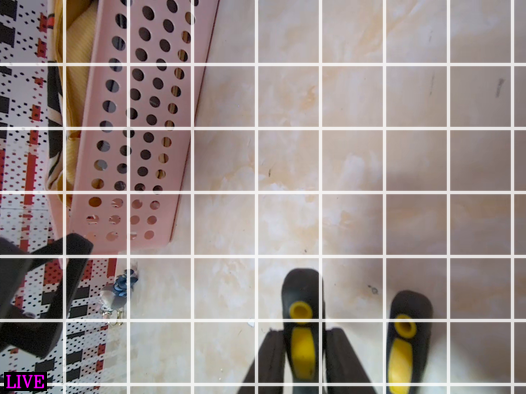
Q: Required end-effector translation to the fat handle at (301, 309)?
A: 0.001 m right, 0.024 m up and 0.003 m back.
